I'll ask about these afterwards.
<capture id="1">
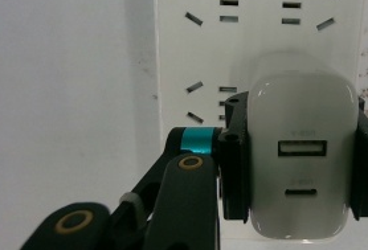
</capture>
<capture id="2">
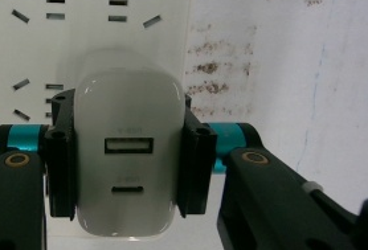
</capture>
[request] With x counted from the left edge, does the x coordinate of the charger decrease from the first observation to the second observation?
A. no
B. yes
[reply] B.
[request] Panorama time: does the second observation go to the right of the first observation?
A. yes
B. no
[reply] A.
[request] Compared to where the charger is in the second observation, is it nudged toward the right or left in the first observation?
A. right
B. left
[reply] A.
